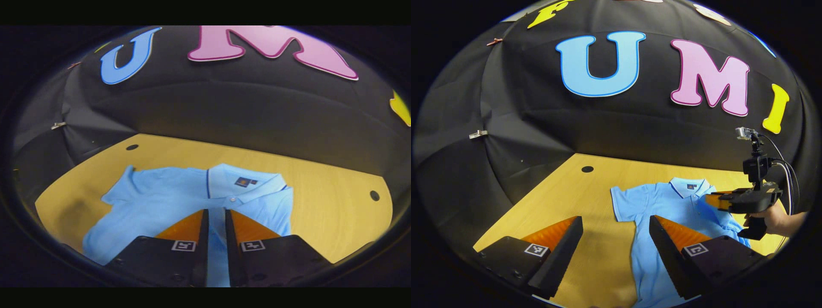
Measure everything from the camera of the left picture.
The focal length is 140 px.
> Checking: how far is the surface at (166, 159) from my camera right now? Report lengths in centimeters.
Looks like 42.4 cm.
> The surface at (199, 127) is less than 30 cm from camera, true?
No.
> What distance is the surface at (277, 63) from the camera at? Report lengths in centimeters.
The surface at (277, 63) sits about 18.9 cm away.
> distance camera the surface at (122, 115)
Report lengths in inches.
Approximately 20.8 in.
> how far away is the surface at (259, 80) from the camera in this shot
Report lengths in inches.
9.4 in or so.
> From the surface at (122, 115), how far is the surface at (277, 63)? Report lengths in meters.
Somewhere around 0.633 m.
